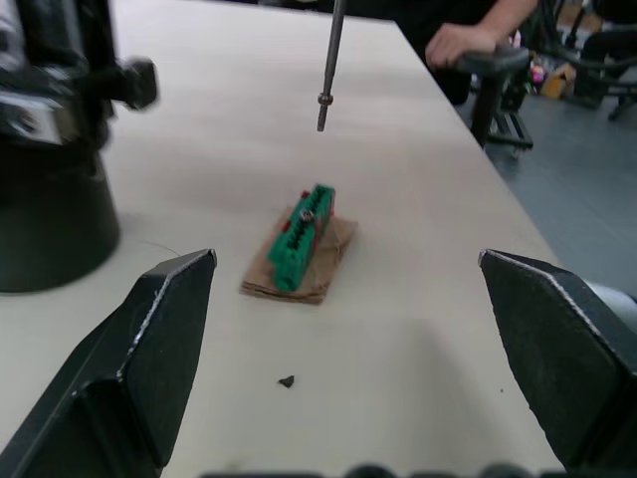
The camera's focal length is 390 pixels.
How much extra depth does the point at (x=87, y=242) have over the point at (x=362, y=414) in meters? Use a full sentence.
The camera's distance to the point at (x=87, y=242) is greater than its distance to the point at (x=362, y=414) by 0.023 meters.
Let me know the depth of the point at (x=333, y=384). In meters, please. Use a full sentence.
The distance between the lens and the point at (x=333, y=384) is 0.111 meters.
From this vantage point, how far off is the point at (x=593, y=364) in meters? Use a full sentence.
The point at (x=593, y=364) lies at roughly 0.062 meters from the camera.
